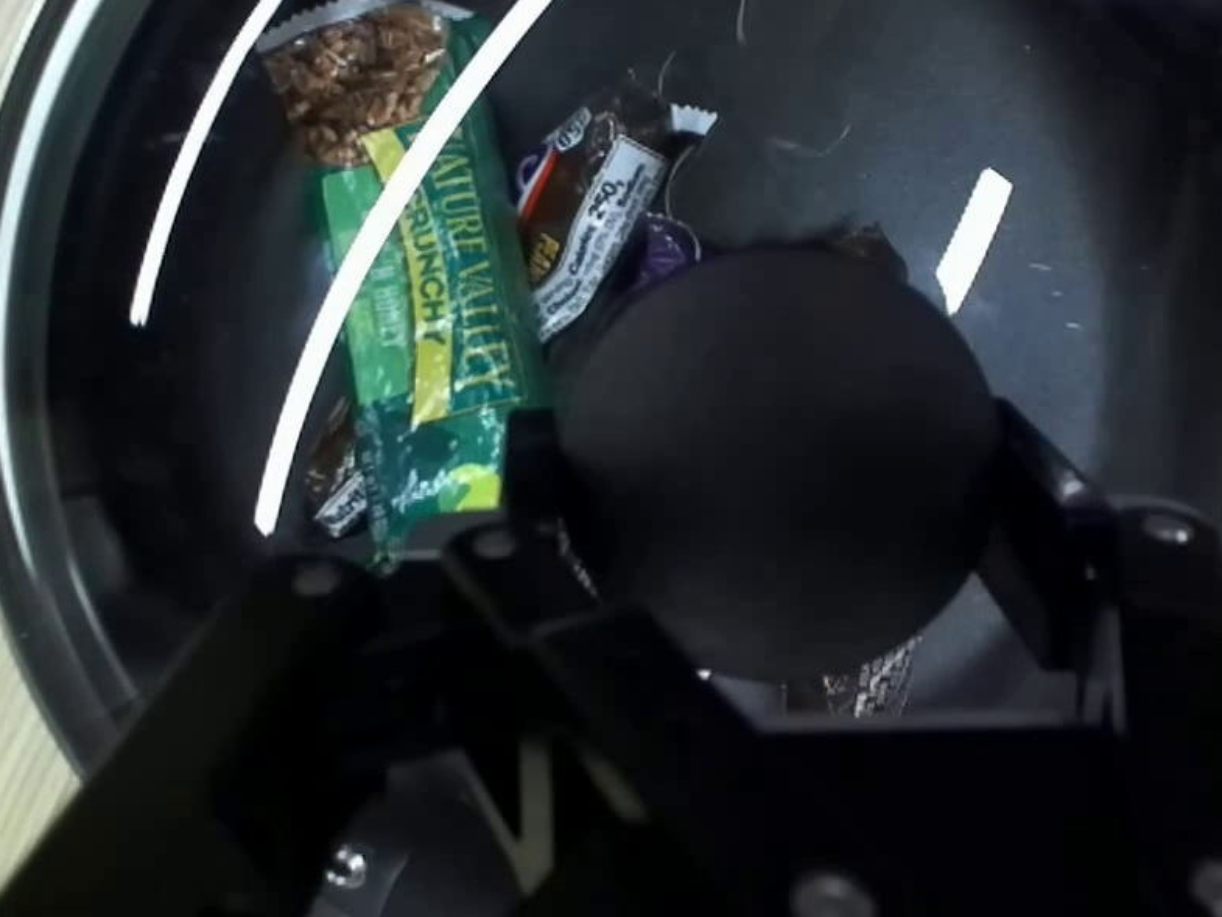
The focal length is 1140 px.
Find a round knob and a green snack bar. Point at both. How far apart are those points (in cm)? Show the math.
Round knob: pixel (774, 456), depth ≈ 14.6 cm
Green snack bar: pixel (441, 262), depth ≈ 23.2 cm
Offset in the image plane ≈ 6.0 cm
Depth offset = 23.2 − 14.6 = 8.6 cm
Distance = √(offset in the image plane² + depth offset²) = √(6.0² + 8.6²) = 10.5 cm
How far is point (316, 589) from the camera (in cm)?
11.3
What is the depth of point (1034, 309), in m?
0.27
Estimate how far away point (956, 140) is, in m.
0.27
